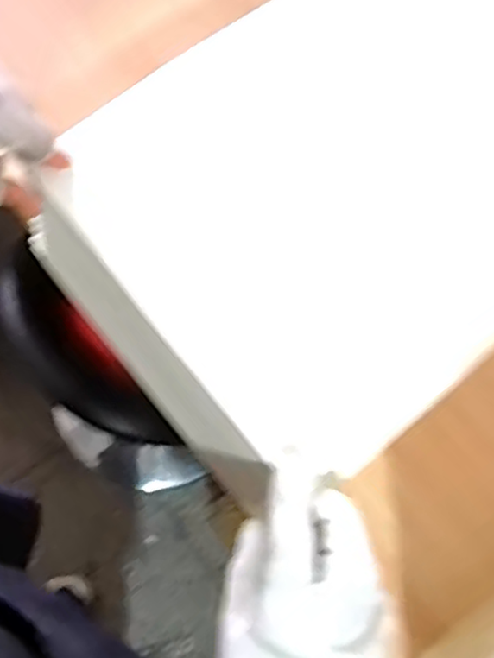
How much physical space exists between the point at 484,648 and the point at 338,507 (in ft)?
0.578

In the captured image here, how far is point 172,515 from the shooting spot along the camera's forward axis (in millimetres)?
1317

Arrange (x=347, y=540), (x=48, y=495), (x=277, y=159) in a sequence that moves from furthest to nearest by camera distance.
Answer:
(x=48, y=495) > (x=277, y=159) > (x=347, y=540)

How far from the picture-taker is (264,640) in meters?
0.368

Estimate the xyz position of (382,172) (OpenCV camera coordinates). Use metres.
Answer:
(0.092, -0.111, 0.499)

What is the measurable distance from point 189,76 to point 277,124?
0.070 metres

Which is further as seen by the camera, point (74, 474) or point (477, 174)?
point (74, 474)

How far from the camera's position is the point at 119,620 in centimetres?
124.3

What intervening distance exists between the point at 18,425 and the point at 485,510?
92.9 centimetres

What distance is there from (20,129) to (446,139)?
0.303 metres

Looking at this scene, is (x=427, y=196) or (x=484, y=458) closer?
(x=427, y=196)

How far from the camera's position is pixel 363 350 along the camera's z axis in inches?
17.99

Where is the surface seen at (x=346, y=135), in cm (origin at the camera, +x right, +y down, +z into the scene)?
(6.8, -13.8, 49.9)

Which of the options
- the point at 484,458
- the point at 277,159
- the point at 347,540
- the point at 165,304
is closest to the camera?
the point at 347,540

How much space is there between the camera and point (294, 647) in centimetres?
36.5

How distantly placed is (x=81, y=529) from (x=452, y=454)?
0.819 meters

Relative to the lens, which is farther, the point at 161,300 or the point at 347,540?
the point at 161,300

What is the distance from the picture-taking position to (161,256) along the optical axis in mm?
448

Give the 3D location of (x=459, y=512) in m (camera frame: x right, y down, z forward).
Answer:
(0.193, 0.170, 0.694)

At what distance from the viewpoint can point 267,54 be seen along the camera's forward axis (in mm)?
486

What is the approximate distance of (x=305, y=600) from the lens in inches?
14.47

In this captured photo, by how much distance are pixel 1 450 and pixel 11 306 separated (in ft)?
2.136

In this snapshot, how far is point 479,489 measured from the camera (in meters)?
0.693
